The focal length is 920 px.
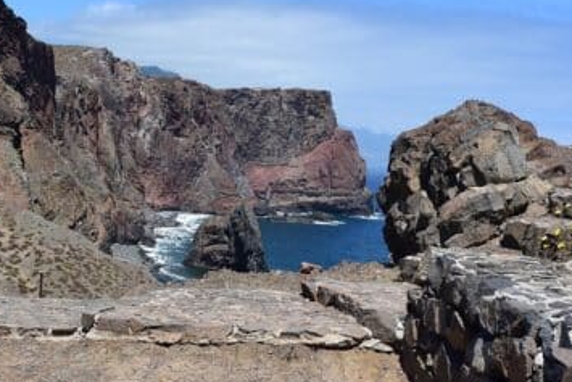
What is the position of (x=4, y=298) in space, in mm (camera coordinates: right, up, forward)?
(-3583, -1373, 11455)

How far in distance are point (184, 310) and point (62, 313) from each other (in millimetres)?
1376

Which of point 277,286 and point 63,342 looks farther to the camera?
point 277,286

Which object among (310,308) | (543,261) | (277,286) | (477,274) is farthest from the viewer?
(277,286)

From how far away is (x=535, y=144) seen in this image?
18866 mm

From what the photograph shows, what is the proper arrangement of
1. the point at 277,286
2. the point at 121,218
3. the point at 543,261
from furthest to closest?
the point at 121,218 > the point at 277,286 > the point at 543,261

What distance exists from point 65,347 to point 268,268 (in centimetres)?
6552

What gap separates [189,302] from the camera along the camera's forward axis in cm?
1048

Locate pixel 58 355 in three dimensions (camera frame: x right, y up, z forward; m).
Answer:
(-2.19, -1.59, 8.72)

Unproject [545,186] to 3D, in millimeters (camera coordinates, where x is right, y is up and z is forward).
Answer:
(4004, 68, 14461)

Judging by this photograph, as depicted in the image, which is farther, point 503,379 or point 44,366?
point 44,366

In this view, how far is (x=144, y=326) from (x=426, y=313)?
285 cm

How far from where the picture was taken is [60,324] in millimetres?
9248

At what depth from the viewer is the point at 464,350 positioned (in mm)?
6888

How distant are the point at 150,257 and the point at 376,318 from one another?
6302 centimetres

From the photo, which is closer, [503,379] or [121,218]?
[503,379]

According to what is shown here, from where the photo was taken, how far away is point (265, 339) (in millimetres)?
8918

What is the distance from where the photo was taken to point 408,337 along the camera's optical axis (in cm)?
847

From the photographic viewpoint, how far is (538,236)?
36.1 feet

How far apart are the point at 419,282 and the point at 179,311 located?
2.67m

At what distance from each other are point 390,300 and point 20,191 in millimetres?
17314

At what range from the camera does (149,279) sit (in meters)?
24.7

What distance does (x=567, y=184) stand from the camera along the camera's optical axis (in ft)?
45.9
